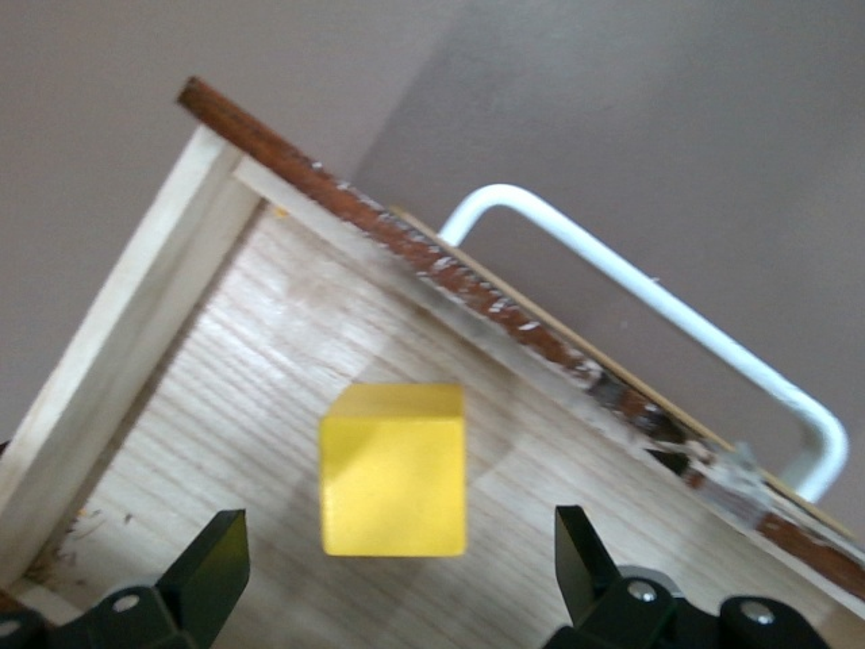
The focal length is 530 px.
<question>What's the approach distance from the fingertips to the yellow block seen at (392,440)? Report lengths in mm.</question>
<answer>Only counting the approach direction, the yellow block seen at (392,440) is forward of the fingertip plane by 7 millimetres.</answer>
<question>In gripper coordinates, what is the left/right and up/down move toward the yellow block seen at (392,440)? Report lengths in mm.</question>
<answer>To center the yellow block seen at (392,440) on the tool axis, the gripper moves 3 millimetres left and 23 millimetres up.</answer>
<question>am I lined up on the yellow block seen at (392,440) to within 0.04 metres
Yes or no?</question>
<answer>Yes</answer>
